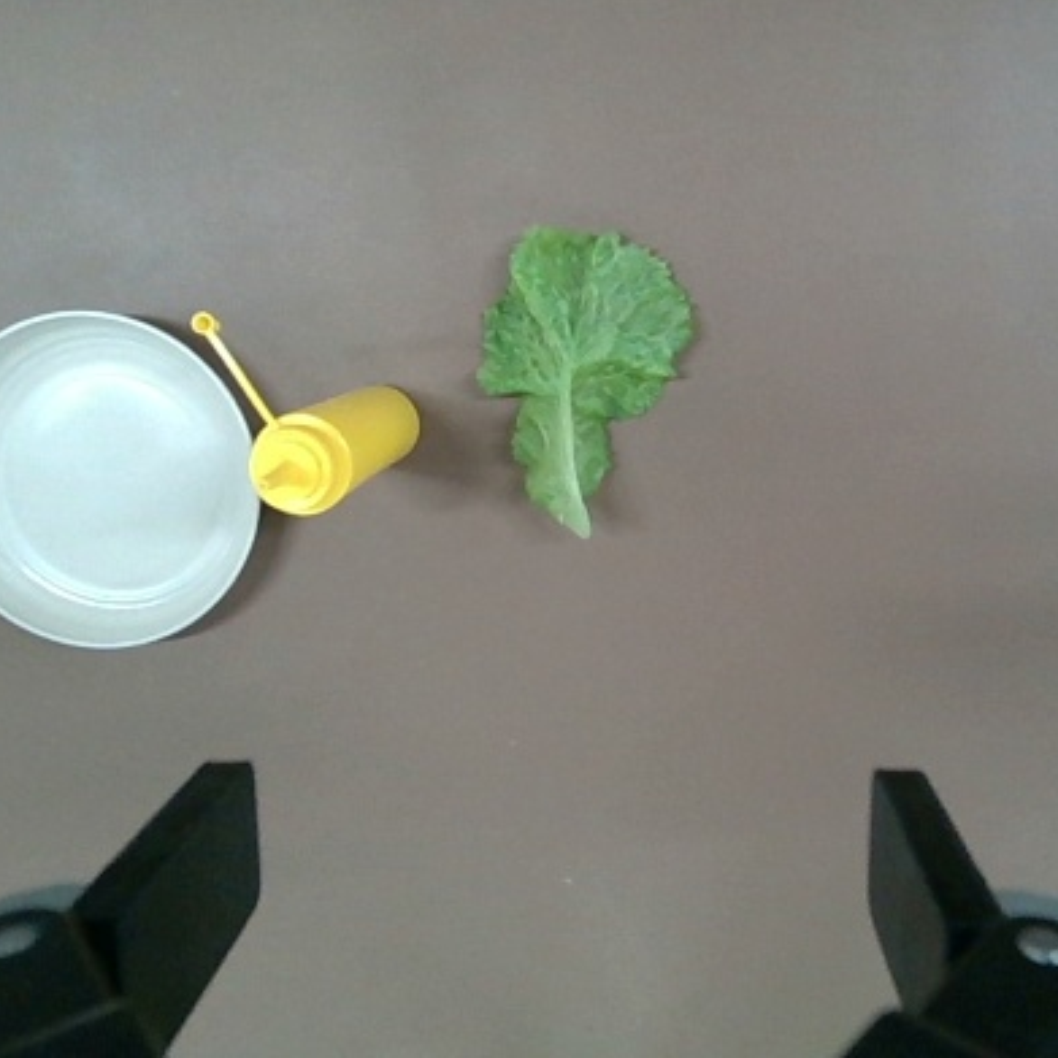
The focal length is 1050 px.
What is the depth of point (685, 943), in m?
0.651
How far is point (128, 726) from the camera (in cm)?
64.5
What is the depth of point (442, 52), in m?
0.592
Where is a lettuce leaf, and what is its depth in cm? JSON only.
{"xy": [591, 328], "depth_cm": 58.9}
